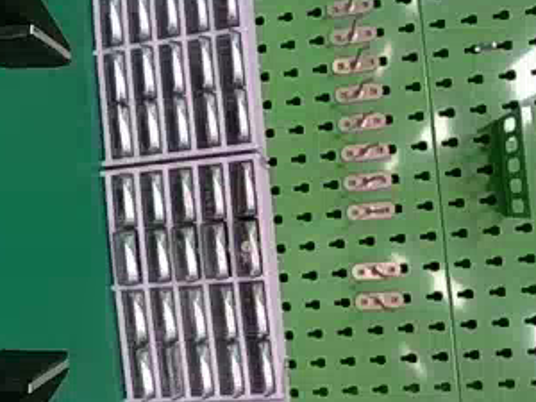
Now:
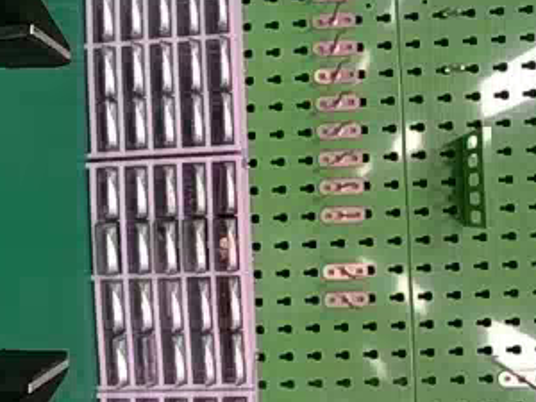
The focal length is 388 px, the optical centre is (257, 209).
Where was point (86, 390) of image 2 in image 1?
out of view
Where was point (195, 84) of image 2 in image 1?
[207, 83]
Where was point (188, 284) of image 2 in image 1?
[210, 292]
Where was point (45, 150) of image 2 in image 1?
[57, 160]
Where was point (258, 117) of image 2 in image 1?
[275, 113]
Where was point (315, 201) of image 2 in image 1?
[340, 197]
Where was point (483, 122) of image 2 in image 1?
[520, 102]
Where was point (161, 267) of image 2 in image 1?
[182, 274]
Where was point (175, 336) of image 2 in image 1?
[200, 346]
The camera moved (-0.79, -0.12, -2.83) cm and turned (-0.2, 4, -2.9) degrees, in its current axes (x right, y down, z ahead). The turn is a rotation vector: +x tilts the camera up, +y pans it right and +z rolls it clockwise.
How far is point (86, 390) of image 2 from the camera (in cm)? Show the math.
In image 1: out of view, so can't triangulate
Depth by eye ≈ 52.8 cm
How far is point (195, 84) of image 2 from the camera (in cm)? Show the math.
In image 1: (207, 83)
Lens distortion: small
Corrected for the turn = (207, 83) rotated by (0.2, -4, 2.9) degrees = (186, 77)
Parallax in x = 186 − 195 = -9 px, too small to triangulate
Depth by eye ≈ 54.4 cm
